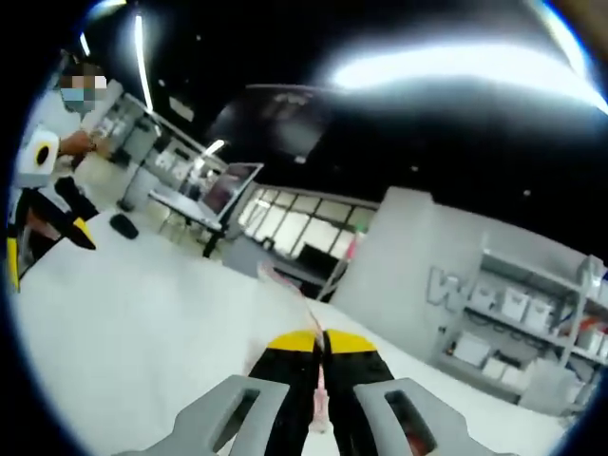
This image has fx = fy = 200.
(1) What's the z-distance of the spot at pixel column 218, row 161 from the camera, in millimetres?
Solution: about 4794 millimetres
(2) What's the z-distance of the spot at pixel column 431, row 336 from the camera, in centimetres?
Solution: about 198.4 centimetres
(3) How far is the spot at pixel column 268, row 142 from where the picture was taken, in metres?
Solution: about 0.627 metres
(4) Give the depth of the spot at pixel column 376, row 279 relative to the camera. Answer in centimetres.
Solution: about 265.9 centimetres
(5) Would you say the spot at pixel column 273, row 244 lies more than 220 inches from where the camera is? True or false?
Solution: false
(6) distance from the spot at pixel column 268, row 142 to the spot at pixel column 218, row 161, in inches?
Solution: about 203.3 inches
